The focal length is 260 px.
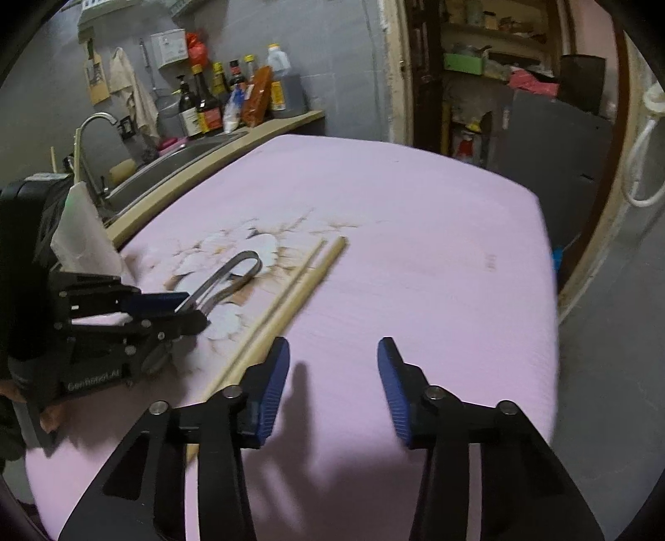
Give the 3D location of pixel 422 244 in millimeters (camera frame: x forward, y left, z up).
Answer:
(197, -75, 26)

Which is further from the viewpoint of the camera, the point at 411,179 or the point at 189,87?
the point at 189,87

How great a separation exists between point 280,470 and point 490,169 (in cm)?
143.1

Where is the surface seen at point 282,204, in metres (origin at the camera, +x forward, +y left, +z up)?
(0.265, 0.051, 0.079)

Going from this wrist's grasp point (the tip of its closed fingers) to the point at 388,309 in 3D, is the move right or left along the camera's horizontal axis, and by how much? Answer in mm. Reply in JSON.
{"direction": "right", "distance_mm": 36}

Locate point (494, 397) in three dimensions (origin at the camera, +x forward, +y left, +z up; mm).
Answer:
(107, -90, -65)

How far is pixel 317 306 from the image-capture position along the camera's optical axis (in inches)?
6.71

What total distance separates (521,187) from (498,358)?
270 millimetres

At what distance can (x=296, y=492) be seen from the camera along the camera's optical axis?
3.60 inches

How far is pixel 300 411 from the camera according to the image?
0.401 ft

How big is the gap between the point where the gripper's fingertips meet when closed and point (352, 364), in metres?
0.019

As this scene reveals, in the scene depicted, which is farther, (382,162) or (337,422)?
(382,162)

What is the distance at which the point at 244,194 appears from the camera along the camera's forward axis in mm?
298

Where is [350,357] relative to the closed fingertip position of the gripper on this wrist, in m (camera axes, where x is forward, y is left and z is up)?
(0.012, -0.011, -0.009)

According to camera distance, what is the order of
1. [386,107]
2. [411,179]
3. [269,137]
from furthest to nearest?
1. [386,107]
2. [269,137]
3. [411,179]

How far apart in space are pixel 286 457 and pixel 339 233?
0.580 ft

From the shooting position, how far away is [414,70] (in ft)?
1.746

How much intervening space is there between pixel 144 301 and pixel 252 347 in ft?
0.290

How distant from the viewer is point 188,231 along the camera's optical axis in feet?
0.872

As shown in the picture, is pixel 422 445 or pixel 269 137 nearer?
pixel 422 445

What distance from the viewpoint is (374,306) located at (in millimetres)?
164

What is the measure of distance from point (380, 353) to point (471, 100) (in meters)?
1.936

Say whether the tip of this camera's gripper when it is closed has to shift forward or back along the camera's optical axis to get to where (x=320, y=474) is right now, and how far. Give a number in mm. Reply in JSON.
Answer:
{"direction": "back", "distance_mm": 31}

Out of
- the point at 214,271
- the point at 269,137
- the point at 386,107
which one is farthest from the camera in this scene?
the point at 386,107

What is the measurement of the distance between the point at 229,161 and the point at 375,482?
557 mm

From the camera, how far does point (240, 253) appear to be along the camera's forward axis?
21.7 cm

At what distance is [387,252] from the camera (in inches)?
7.72
